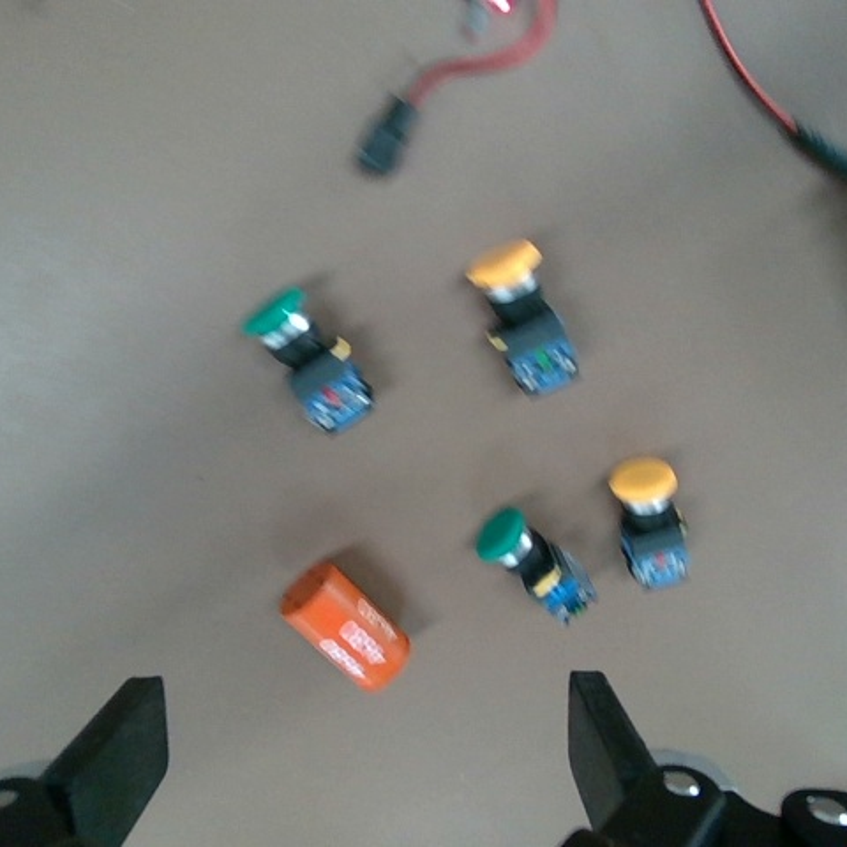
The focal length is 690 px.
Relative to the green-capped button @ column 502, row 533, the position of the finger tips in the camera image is lower.
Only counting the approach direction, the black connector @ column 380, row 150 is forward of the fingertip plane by 20 cm.
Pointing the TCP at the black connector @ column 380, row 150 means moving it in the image up.
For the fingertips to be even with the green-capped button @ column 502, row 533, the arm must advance 26 cm.
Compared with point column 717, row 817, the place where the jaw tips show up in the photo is higher.
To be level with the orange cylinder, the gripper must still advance 25 cm.
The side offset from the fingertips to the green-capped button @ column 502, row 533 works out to 6 cm right.
